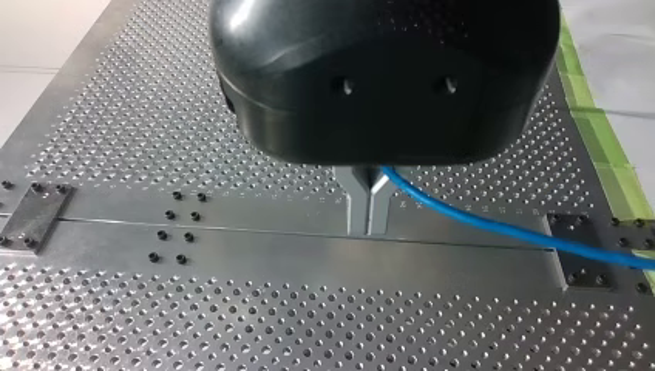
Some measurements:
Quick one: depth of the point at <187, 163>?
A) 31 cm
B) 61 cm
-> B)
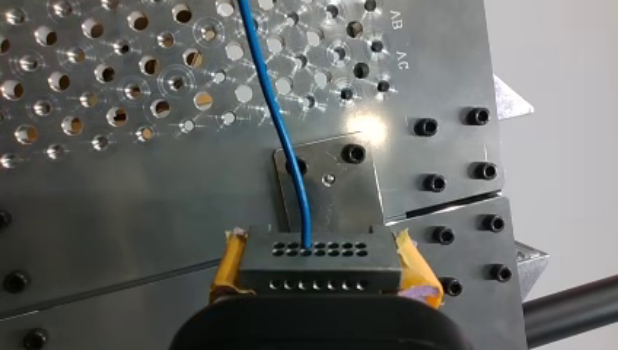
Quick one: depth of the point at <181, 292>?
A) 10 cm
B) 48 cm
C) 104 cm
D) 22 cm
-> D)
